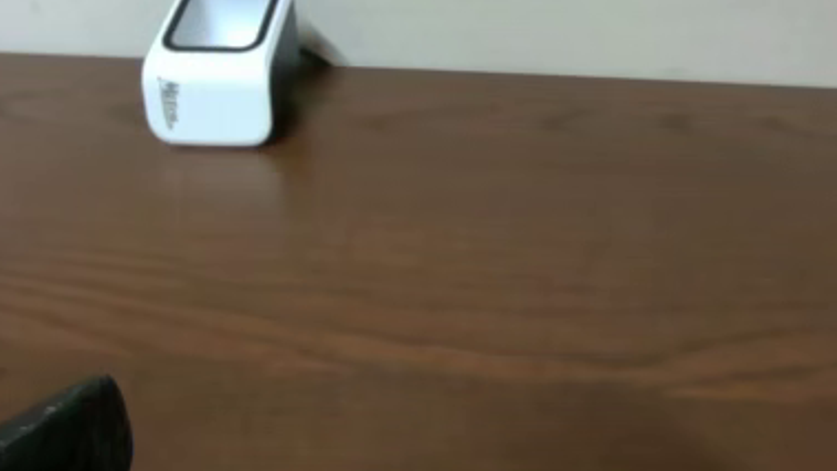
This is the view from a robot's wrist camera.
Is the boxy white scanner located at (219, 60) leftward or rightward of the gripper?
left
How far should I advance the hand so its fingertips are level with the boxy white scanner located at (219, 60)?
38.7 centimeters
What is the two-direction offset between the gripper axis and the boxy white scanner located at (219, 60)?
17.4 centimeters left, then 5.3 centimeters down
